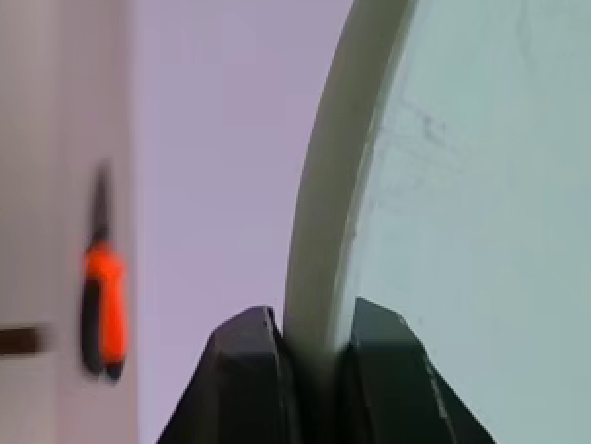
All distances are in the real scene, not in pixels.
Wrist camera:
**Question:** Point [535, 94] from point [410, 421], distance? Write numbers in words.
**Answer:** eight centimetres

**Question:** Which is farther out, point [517, 32] or point [410, 421]?
**Answer:** point [517, 32]

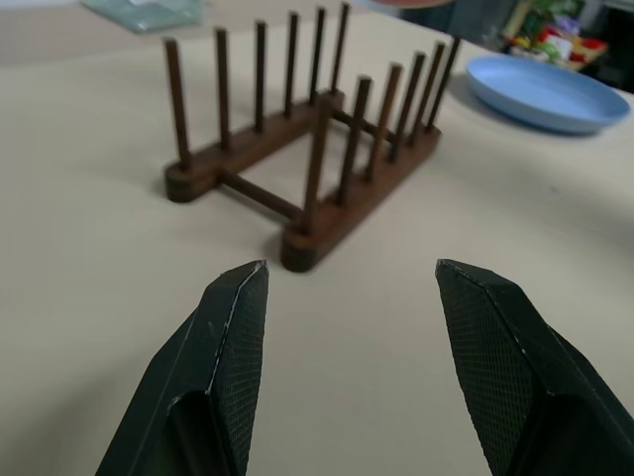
**Question:** Point [232, 443] from point [396, 152], distance? Write numbers in words.
**Answer:** twenty-six centimetres

**Question:** Which is farther out, point [232, 443] or point [539, 131]?
**Answer:** point [539, 131]

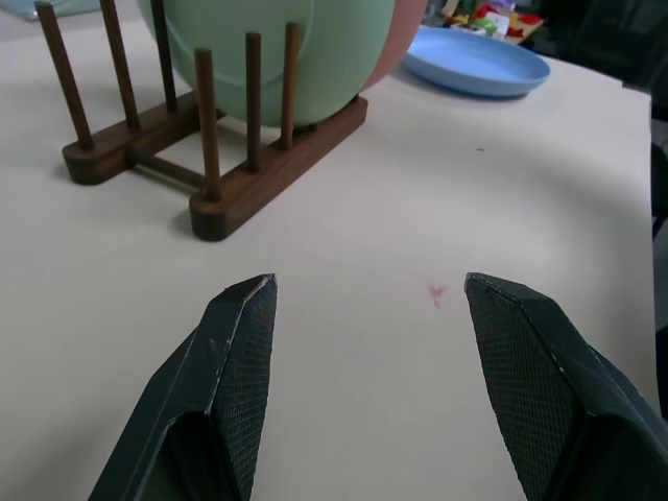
**Question:** Point [262, 81] from point [100, 193], distance? Write numbers in words.
**Answer:** twelve centimetres

**Question:** Which is farther out, point [506, 224] or point [351, 28]?
**Answer:** point [506, 224]

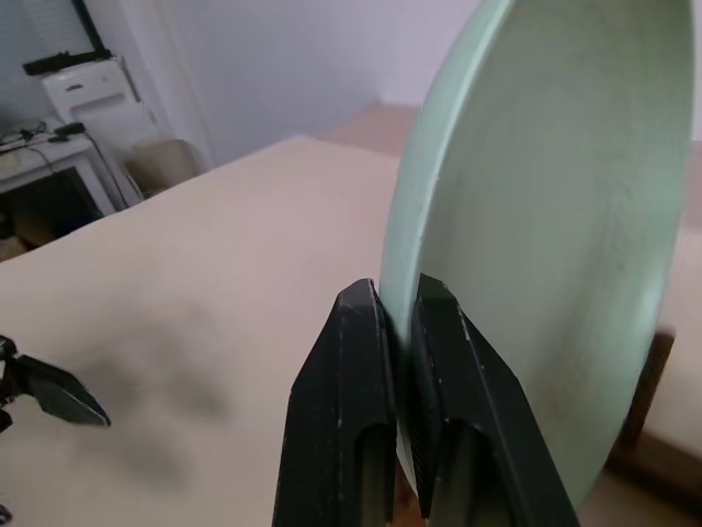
**Question:** Point [641, 132] from point [573, 49], distance? Write numbers in words.
**Answer:** six centimetres

**Question:** Which is farther out, point [641, 132] or point [475, 356]?
**Answer:** point [641, 132]

